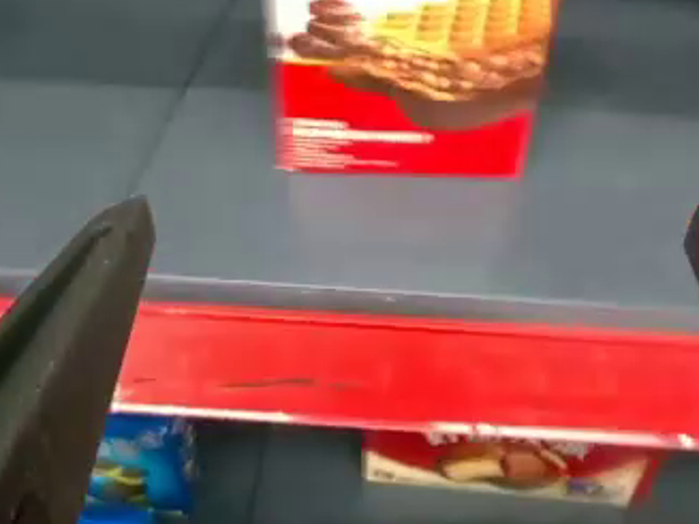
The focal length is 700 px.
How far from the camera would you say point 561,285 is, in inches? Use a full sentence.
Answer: The depth of point 561,285 is 9.6 inches.
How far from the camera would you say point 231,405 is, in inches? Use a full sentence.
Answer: The depth of point 231,405 is 9.8 inches.
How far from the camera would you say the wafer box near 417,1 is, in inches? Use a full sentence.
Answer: The depth of the wafer box near 417,1 is 9.5 inches.
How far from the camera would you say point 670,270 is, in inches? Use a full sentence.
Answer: The depth of point 670,270 is 9.8 inches.
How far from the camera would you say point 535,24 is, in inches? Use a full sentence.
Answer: The depth of point 535,24 is 9.7 inches.
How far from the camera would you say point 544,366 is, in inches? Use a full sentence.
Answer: The depth of point 544,366 is 9.2 inches.
